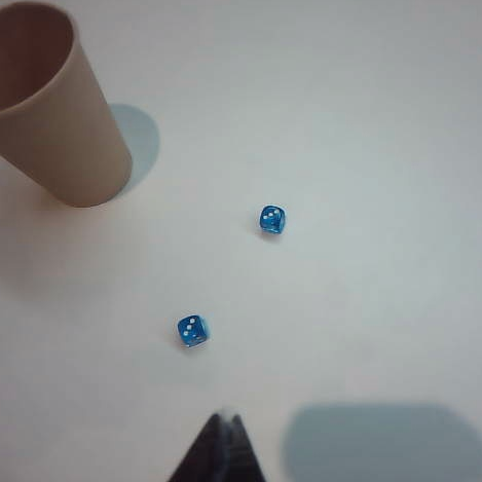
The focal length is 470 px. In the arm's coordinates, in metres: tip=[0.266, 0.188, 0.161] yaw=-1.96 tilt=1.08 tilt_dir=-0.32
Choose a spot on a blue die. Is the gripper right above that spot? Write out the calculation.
Blue die: at (193, 330)
Where the gripper would land: (287, 467)
Offset right in the picture: about -0.046 m
Offset up in the picture: about 0.059 m
Picture right, in the arm's axes = (cos(yaw), sin(yaw)) = (cos(-1.96), sin(-1.96)) = (-0.379, -0.925)
Picture up, in the arm's axes = (-sin(yaw), cos(yaw)) = (0.925, -0.379)
Move = offset right * picture right + offset up * picture up = -0.046 * (-0.379, -0.925) + 0.059 * (0.925, -0.379) = (0.072, 0.020) m
Goal = tip + move = (0.266, 0.188) + (0.072, 0.020) = (0.338, 0.208) m
Length of the move = sqrt(0.072^2 + 0.020^2) = 0.075 m
Lined up (within 0.02 m)? 0.075 >= 0.02, so no
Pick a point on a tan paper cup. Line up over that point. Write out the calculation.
Tan paper cup: at (14, 78)
Where the gripper would land: (287, 467)
Offset right in the picture: about -0.145 m
Offset up in the picture: about 0.186 m
Picture right, in the arm's axes = (cos(yaw), sin(yaw)) = (cos(-1.96), sin(-1.96)) = (-0.379, -0.925)
Picture up, in the arm's axes = (-sin(yaw), cos(yaw)) = (0.925, -0.379)
Move = offset right * picture right + offset up * picture up = -0.145 * (-0.379, -0.925) + 0.186 * (0.925, -0.379) = (0.227, 0.064) m
Goal = tip + move = (0.266, 0.188) + (0.227, 0.064) = (0.493, 0.252) m
Length of the move = sqrt(0.227^2 + 0.064^2) = 0.236 m
Lined up to begin with (within 0.02 m)? 0.236 >= 0.02, so no
